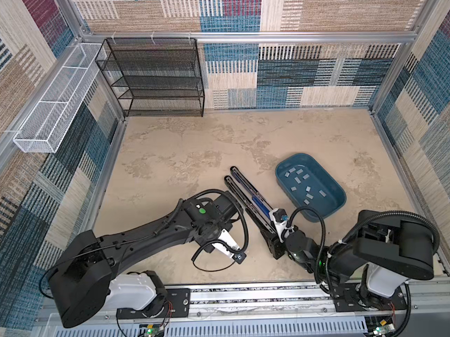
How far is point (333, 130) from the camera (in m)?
1.17
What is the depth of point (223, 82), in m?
1.16
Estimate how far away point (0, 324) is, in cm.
62.5
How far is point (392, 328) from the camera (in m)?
0.70
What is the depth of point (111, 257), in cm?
43.6
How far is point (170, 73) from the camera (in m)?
1.12
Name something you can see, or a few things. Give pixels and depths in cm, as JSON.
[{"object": "aluminium mounting rail", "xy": [242, 309], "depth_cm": 74.3}, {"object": "black wire mesh shelf", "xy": [150, 77], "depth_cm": 112.3}, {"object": "white wire mesh basket", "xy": [40, 131], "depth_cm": 71.2}, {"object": "teal plastic tray", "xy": [307, 182], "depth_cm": 99.3}]
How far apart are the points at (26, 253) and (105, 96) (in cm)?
65.0
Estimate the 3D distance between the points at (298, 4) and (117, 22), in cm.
63.0
